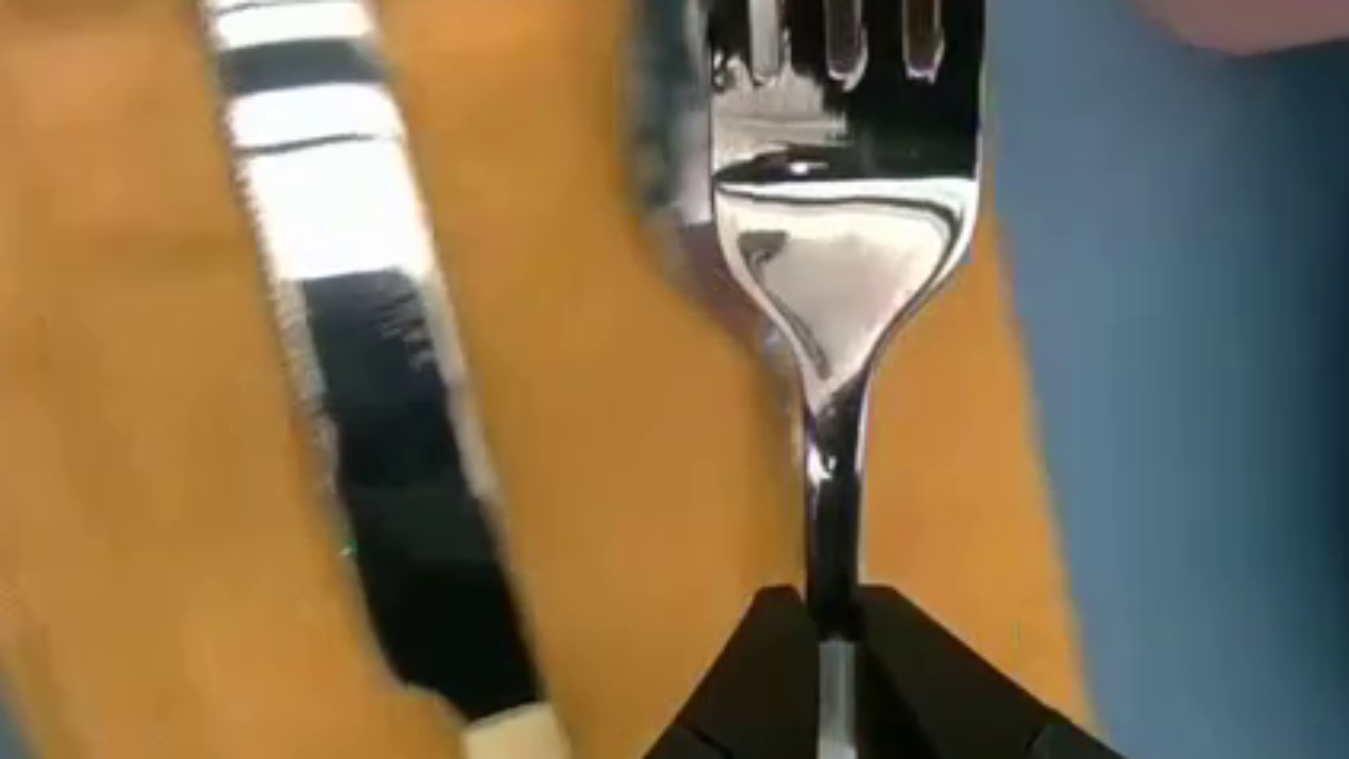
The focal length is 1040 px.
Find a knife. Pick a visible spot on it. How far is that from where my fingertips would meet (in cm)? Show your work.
Where the fingertips would meet: pixel (819, 623), depth ≈ 11.0 cm
Knife: pixel (361, 365), depth ≈ 11.6 cm
Forward = object depth − fingertip depth = 11.6 − 11.0 = 0.6 cm
Right of the fingertips ≈ -5.1 cm
Down from the fingertips ≈ -2.8 cm
Total distance = √(forward² + right² + down²) = √(0.6² + (-5.1)² + (-2.8)²) = 5.8 cm
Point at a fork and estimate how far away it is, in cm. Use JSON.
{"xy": [830, 237], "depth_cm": 10.0}
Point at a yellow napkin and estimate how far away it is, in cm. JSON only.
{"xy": [46, 336], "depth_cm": 10.5}
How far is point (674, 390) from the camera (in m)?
0.130
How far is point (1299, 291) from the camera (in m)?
0.166
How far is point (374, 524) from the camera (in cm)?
11.8
